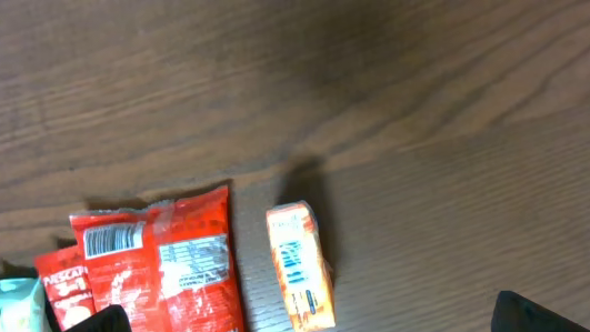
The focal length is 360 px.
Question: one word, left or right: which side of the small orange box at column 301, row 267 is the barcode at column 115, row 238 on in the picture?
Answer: left

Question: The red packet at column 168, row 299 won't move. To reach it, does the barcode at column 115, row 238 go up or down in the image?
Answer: down

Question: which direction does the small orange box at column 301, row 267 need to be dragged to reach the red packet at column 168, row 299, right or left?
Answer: left

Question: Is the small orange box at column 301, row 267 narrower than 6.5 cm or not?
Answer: yes

